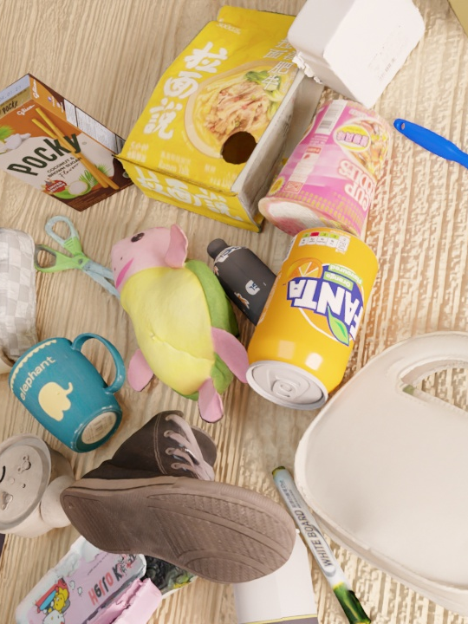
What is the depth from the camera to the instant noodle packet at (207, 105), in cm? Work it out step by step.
Edge pixels: (277, 12), (185, 210)
Physical span parallel to the image plane: about 22.1 cm
Apparent span = sqrt((277 - 185)^2 + (210 - 12)^2) = 218 px
Focal length: about 800 px
Depth = focal length * physical span / apparent span = 800 * 22.1 / 218 = 81.1 cm
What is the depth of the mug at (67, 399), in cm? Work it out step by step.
Edge pixels: (83, 333), (83, 453)
Physical span parallel to the image plane: about 12.3 cm
Apparent span = 453 - 333 = 120 px
Depth = focal length * physical span / apparent span = 800 * 12.3 / 120 = 82.0 cm
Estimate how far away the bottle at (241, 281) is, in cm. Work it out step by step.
Edge pixels: (210, 242), (266, 302)
Physical span parallel to the image plane: about 7.8 cm
Apparent span = sqrt((266 - 210)^2 + (302 - 242)^2) = 82 px
Depth = focal length * physical span / apparent span = 800 * 7.8 / 82 = 76.1 cm
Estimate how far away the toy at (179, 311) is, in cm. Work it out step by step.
Edge pixels: (176, 224), (203, 420)
Physical span parallel to the image plane: about 18.8 cm
Apparent span = sqrt((203 - 176)^2 + (420 - 224)^2) = 198 px
Depth = focal length * physical span / apparent span = 800 * 18.8 / 198 = 76.0 cm
